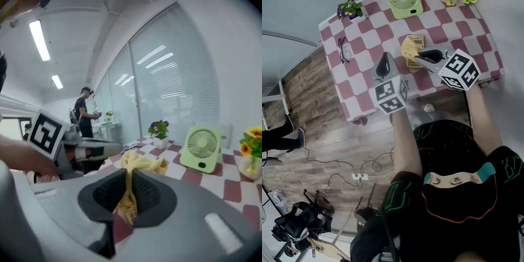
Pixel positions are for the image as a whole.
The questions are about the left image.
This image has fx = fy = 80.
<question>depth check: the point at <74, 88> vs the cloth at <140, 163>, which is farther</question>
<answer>point at <74, 88></answer>
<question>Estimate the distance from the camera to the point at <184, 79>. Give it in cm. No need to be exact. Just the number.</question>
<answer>59</answer>
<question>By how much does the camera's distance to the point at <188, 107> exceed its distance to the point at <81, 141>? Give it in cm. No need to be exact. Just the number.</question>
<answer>52</answer>
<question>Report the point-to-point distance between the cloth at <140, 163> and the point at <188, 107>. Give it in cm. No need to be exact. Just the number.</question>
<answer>82</answer>
